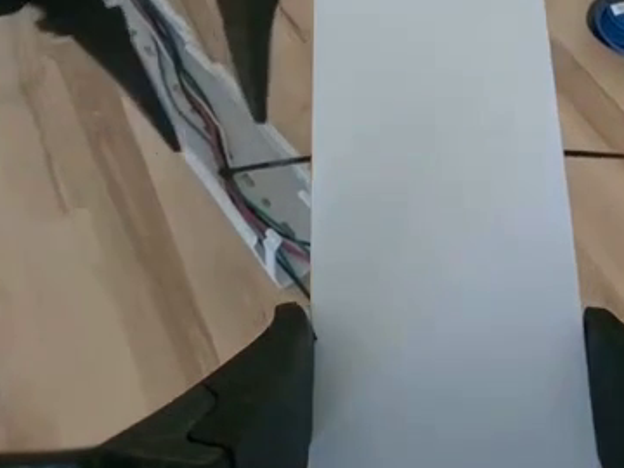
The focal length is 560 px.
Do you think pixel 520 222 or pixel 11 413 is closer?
pixel 520 222

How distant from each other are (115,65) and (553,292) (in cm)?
22.4

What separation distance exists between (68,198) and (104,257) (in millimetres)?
56

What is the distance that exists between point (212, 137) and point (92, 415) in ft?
0.610

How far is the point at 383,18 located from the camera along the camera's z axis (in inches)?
4.95

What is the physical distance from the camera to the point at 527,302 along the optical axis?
0.337 feet

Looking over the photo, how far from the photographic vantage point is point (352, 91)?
0.400 ft

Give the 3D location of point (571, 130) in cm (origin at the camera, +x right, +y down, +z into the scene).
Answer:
(17.5, -7.0, 35.9)

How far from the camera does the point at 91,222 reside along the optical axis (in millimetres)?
387

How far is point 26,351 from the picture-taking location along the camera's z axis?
13.82 inches

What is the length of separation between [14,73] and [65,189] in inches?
4.96

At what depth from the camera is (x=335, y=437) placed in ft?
0.336

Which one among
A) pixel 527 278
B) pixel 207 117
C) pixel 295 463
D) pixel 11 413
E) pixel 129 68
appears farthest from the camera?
pixel 207 117

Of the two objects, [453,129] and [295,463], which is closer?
[295,463]

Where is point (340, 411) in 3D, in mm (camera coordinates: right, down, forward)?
(6, 33, 104)

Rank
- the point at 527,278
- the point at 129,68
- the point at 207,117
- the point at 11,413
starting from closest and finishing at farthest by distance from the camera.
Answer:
the point at 527,278, the point at 129,68, the point at 11,413, the point at 207,117

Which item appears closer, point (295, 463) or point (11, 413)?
point (295, 463)

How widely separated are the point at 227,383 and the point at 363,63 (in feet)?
0.255

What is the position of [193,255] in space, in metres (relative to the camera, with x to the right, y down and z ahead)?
(-0.071, 0.014, 0.362)

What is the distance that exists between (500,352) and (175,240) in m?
0.294

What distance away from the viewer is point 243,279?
13.71 inches

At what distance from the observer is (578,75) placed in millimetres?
381

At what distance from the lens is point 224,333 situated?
33.4 centimetres
